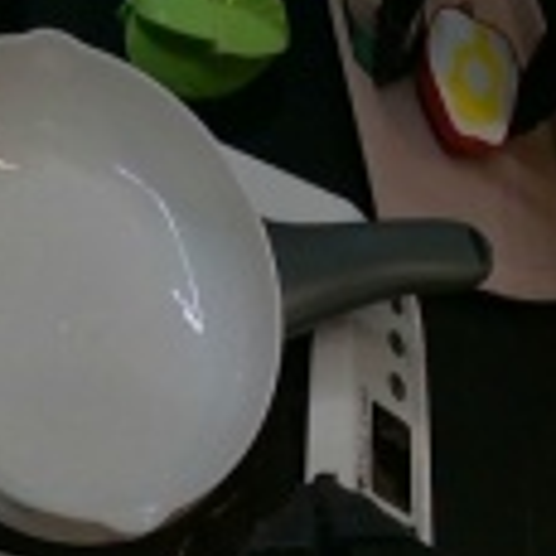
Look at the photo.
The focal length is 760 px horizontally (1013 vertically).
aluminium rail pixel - aluminium rail not visible
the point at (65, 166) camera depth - 18.7 cm
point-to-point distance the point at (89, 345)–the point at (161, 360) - 1.7 cm
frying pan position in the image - (74, 282)
